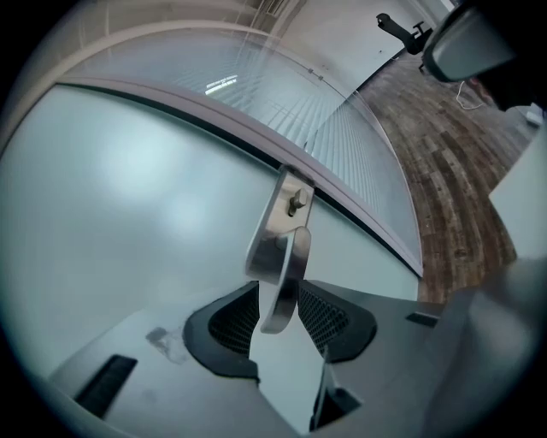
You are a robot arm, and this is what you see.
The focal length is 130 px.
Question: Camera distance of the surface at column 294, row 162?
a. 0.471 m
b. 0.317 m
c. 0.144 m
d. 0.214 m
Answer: d. 0.214 m

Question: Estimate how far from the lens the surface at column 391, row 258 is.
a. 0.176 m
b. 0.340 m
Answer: b. 0.340 m

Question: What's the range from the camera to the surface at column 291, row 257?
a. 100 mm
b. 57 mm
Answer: a. 100 mm

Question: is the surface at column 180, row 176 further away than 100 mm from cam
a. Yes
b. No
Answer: a. Yes

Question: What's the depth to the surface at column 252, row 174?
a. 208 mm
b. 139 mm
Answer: a. 208 mm

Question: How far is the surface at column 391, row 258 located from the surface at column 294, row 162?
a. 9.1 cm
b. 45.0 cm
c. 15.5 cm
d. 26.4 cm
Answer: b. 45.0 cm

